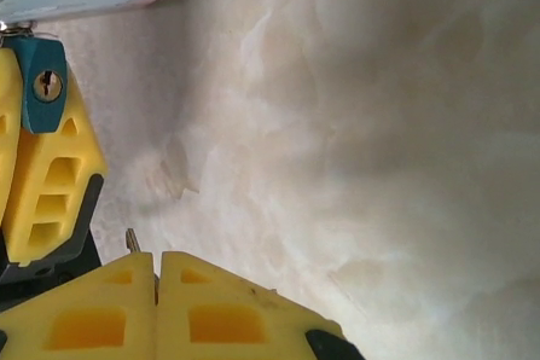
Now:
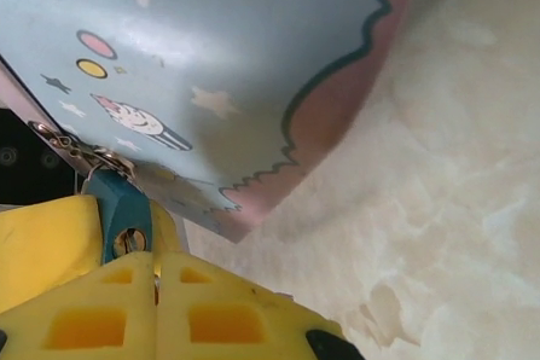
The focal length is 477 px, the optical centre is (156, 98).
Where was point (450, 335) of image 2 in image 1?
[218, 177]
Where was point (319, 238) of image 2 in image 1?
[132, 100]
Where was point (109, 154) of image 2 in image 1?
moved
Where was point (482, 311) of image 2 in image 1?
[240, 146]
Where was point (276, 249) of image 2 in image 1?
[105, 120]
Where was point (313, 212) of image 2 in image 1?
[126, 72]
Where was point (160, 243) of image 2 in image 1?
moved
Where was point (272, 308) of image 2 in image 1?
on the gripper
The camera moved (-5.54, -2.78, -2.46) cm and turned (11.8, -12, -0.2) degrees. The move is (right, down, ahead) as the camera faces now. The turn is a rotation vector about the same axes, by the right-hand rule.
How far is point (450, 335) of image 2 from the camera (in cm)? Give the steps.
Match in image 1: (218, 177)
Lens distortion: small
Corrected for the turn = (218, 177) rotated by (-11.8, 12, 0.2) degrees = (331, 291)
Shift in x = 331 - 450 = -119 px
Pixels from centre = 331 - 156 = 175 px
Depth = (focal length * move right - pixels from centre * move ahead) / shift = (477 * (-5.54) - 175 * (-2.46)) / (-119) = (-2642.58 - (-430.5)) / (-119) = -2212.08 / (-119) = 18.6 cm
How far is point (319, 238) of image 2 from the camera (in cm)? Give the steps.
Match in image 1: (132, 100)
Lens distortion: small
Corrected for the turn = (132, 100) rotated by (-11.8, 12, 0.2) degrees = (233, 201)
Shift in x = 233 - 319 = -86 px
Pixels from centre = 233 - 156 = 77 px
Depth = (focal length * move right - pixels from centre * move ahead) / shift = (477 * (-5.54) - 77 * (-2.46)) / (-86) = (-2642.58 - (-189.42)) / (-86) = -2453.16 / (-86) = 28.5 cm
